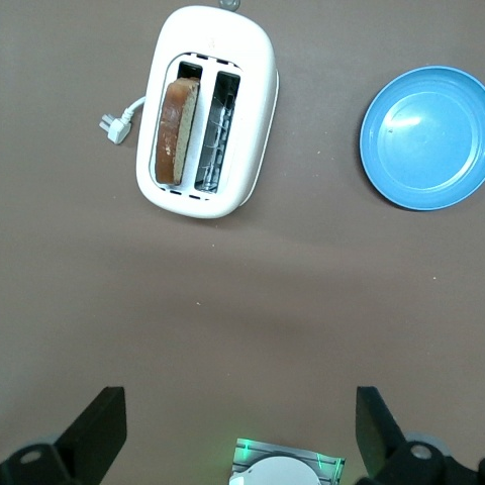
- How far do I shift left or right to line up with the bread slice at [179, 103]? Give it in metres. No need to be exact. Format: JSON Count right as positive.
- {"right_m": -0.07}
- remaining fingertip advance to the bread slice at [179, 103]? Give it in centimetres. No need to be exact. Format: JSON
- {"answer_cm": 21}
